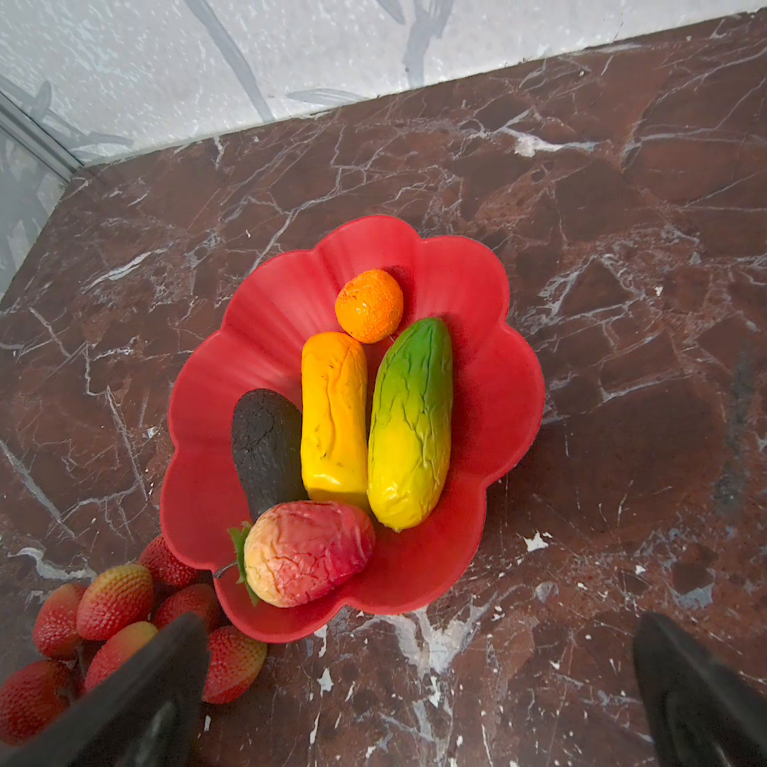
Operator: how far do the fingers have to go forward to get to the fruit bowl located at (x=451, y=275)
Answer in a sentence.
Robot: The gripper's remaining advance to be level with the fruit bowl is 224 mm.
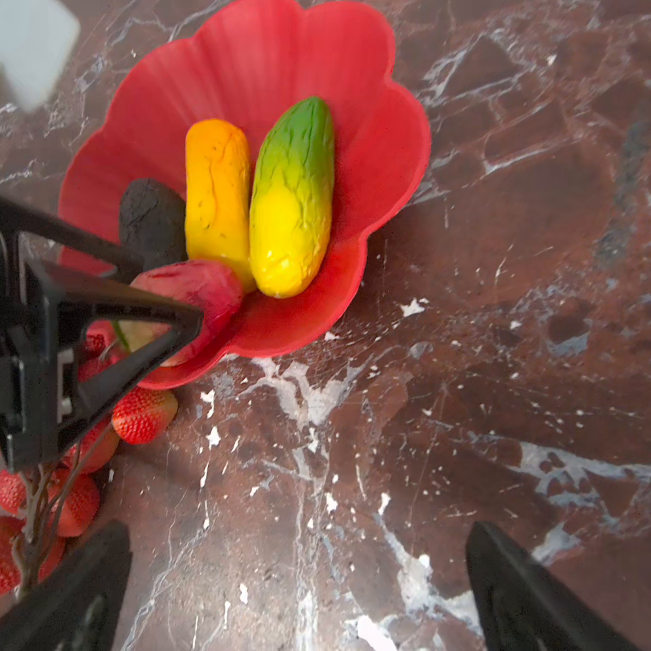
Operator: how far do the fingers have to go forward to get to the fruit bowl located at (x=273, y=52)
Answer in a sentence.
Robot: The gripper's remaining advance to be level with the fruit bowl is 252 mm.
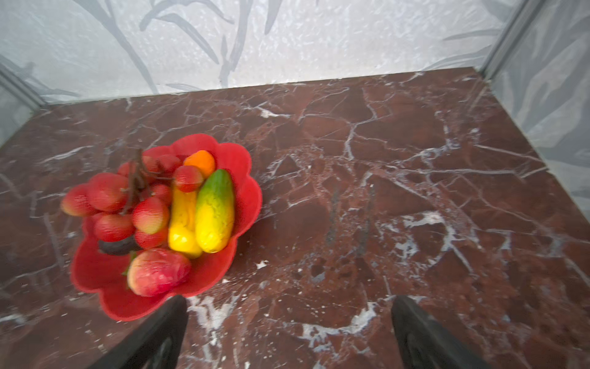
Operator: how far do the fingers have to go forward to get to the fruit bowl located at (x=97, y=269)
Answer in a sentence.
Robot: The gripper's remaining advance to be level with the fruit bowl is 133 mm.
